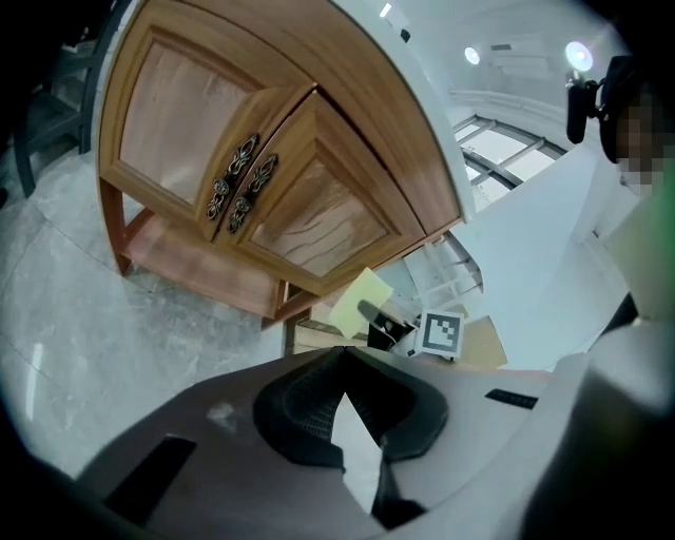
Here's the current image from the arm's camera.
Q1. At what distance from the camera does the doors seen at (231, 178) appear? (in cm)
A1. 15.9 cm

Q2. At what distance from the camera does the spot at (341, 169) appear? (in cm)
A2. 17.5 cm

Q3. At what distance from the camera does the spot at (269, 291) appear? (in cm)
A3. 56.6 cm

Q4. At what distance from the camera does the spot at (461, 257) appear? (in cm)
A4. 171.2 cm

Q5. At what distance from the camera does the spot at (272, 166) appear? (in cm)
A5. 15.8 cm

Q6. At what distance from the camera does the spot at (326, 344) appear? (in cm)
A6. 69.3 cm

